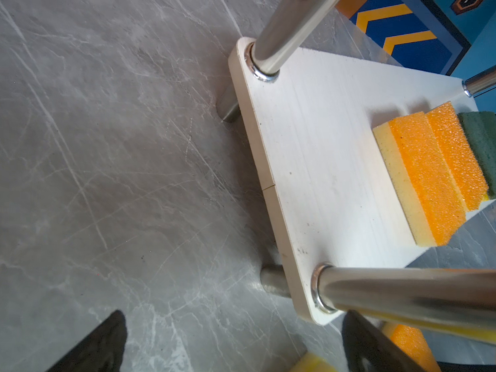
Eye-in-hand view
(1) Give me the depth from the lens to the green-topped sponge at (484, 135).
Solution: ~310 mm.
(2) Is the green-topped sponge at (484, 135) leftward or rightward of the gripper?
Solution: Right.
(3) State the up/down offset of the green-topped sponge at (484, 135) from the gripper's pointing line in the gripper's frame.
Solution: Up 19 mm.
